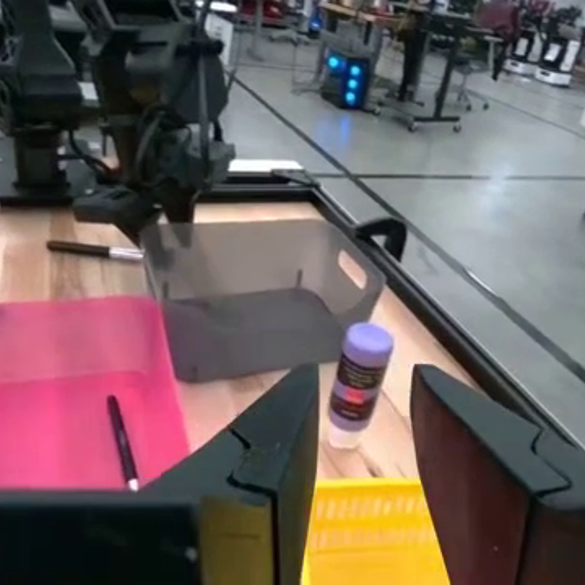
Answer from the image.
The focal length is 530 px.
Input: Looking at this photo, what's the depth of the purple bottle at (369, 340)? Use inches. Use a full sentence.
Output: The purple bottle at (369, 340) lies at roughly 14 in from the camera.
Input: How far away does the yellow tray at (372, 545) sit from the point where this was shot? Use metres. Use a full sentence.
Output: The camera is separated from the yellow tray at (372, 545) by 0.33 m.
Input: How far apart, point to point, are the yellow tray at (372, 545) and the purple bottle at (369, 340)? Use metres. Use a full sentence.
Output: The distance separating the yellow tray at (372, 545) and the purple bottle at (369, 340) is roughly 0.13 m.
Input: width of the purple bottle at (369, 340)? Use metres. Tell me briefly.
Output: The purple bottle at (369, 340) has a width of 0.03 m.
